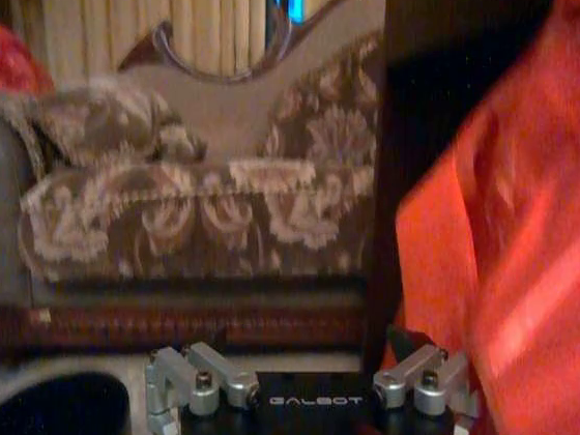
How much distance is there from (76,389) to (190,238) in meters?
0.36

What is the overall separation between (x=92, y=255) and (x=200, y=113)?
950 mm

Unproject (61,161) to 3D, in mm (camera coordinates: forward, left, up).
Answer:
(964, 663, 123)

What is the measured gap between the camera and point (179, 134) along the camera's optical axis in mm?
1515

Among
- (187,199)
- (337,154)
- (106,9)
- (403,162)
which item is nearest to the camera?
(403,162)

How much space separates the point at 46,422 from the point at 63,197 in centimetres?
44.8

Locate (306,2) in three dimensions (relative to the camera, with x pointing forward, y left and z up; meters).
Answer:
(2.236, -0.106, 1.067)

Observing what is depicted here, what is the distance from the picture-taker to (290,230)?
35.08 inches

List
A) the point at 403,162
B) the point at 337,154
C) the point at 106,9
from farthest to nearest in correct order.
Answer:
the point at 106,9, the point at 337,154, the point at 403,162

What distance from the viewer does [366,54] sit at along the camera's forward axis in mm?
1548

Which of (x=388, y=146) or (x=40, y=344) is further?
(x=40, y=344)

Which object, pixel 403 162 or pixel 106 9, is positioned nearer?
pixel 403 162

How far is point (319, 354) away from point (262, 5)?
1.80 m

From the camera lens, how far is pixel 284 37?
181.1 centimetres

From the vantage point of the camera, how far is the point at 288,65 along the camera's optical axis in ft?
5.78

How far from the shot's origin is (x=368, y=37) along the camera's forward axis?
1561 millimetres

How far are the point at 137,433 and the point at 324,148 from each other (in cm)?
103.8

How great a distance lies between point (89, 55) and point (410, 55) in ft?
7.76

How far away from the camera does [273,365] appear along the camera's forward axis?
1.03 meters

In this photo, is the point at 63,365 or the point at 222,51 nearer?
the point at 63,365

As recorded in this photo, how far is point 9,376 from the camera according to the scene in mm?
971

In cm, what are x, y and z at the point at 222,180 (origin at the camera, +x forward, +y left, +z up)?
(89.7, 18.1, 7.3)

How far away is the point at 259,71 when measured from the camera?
1.79 m
